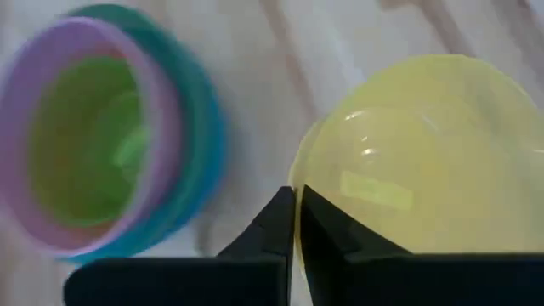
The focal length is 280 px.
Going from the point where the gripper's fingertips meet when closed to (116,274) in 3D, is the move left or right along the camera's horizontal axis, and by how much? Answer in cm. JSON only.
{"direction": "left", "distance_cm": 3.0}

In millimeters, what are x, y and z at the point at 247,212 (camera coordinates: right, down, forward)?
(-21, 50, 236)

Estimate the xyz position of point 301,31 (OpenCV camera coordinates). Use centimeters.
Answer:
(2.5, -10.8, 23.9)

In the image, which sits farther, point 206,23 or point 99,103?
point 206,23

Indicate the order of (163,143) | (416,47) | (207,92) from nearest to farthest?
(163,143)
(207,92)
(416,47)

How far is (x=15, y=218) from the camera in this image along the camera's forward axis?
0.17 m

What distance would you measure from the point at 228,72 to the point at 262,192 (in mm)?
115

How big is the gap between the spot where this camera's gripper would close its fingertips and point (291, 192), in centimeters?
1.5

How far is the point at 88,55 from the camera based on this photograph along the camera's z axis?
0.620 feet

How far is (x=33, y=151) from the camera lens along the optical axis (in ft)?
0.64

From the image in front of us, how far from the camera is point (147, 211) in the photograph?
0.15 m

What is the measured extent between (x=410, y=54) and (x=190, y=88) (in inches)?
6.64

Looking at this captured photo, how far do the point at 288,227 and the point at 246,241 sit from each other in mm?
12

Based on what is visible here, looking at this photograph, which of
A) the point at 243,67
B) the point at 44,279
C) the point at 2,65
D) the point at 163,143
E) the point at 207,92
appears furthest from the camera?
the point at 2,65

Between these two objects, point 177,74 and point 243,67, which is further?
point 243,67

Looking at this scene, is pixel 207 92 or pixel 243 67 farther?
pixel 243 67

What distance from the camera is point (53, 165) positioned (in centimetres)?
20.6

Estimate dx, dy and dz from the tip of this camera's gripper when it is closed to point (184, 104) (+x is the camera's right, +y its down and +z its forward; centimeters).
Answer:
(-6.2, -4.7, 5.1)

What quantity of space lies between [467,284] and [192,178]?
5.80 inches

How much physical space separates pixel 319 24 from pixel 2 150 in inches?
9.91

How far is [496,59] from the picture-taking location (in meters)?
0.20

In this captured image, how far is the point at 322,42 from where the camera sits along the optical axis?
0.765 ft

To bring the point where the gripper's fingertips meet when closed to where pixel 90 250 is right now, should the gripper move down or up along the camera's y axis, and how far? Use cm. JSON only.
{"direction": "down", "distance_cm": 3.8}

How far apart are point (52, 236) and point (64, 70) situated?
0.374 feet

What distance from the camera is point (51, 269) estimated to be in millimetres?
288

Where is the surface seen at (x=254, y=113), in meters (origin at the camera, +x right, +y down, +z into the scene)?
(-0.016, -0.036, 0.243)

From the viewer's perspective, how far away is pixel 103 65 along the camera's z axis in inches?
7.86
